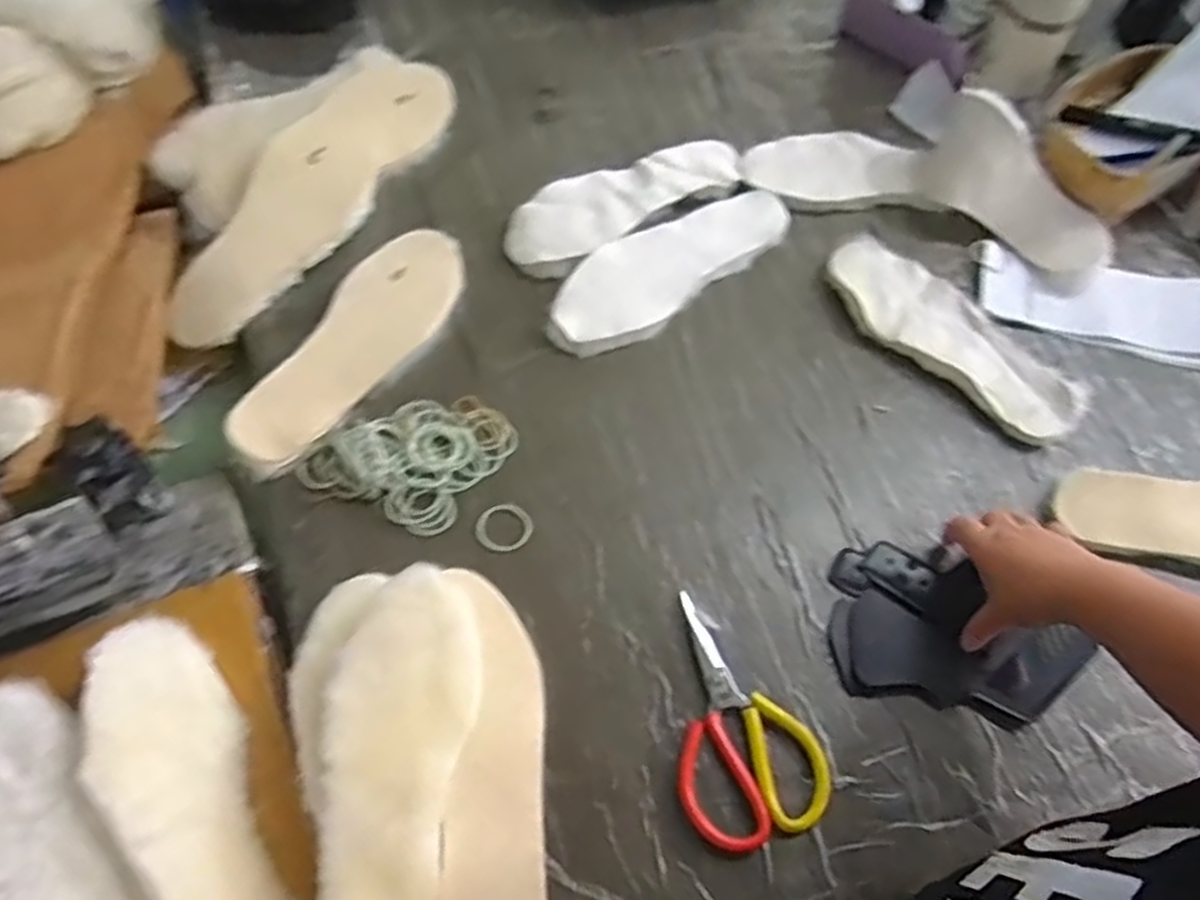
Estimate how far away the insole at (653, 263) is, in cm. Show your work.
Opposite edges: (548, 323), (788, 227)
Physical size: about 25.3 cm
Apparent size = sqrt((788 - 548)^2 + (323 - 227)^2) = 258 px
Focal length: about 790 px
Distance from the camera = focal length * physical size / apparent size = 790 * 25.3 / 258 = 77.5 cm
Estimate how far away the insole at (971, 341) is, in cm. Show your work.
Opposite edges: (830, 255), (1077, 426)
Physical size: about 29.0 cm
Apparent size = sqrt((1077 - 830)^2 + (426 - 255)^2) = 300 px
Distance from the camera = focal length * physical size / apparent size = 790 * 29.0 / 300 = 76.4 cm
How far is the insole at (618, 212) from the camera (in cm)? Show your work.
Opposite edges: (506, 255), (728, 144)
Physical size: about 25.2 cm
Apparent size = sqrt((728 - 506)^2 + (255 - 144)^2) = 248 px
Distance from the camera = focal length * physical size / apparent size = 790 * 25.2 / 248 = 80.3 cm
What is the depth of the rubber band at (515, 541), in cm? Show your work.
Opposite edges: (474, 528), (534, 528)
Physical size: about 5.0 cm
Apparent size = 534 - 474 = 60 px
Distance from the camera = focal length * physical size / apparent size = 790 * 5.0 / 60 = 65.8 cm
